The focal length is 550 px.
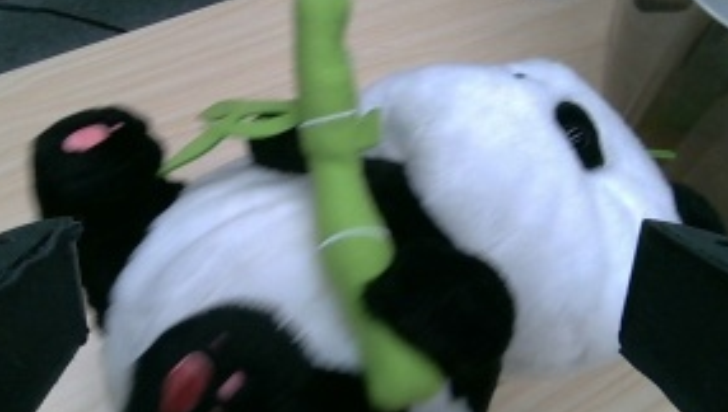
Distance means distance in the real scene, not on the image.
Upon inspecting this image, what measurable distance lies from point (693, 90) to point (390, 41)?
0.189 meters

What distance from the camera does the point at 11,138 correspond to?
0.303 metres

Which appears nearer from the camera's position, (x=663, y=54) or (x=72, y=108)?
(x=663, y=54)

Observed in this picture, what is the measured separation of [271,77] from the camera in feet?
1.130

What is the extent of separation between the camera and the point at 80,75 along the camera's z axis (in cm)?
33.7

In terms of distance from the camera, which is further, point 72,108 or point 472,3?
point 472,3

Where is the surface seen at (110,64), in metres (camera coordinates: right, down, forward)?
(-0.165, -0.092, 0.343)

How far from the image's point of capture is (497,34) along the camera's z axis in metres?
0.382

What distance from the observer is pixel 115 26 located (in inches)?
51.88

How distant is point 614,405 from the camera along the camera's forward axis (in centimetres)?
24.6

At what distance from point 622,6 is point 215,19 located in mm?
259

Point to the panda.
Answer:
(375, 286)

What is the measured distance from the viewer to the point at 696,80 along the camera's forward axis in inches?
9.01

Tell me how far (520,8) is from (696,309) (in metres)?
0.357

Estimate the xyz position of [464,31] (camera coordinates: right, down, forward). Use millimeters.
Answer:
(66, -117, 381)

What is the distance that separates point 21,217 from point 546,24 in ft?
1.151

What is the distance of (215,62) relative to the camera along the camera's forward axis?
0.350 meters

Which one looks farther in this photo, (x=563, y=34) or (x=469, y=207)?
(x=563, y=34)
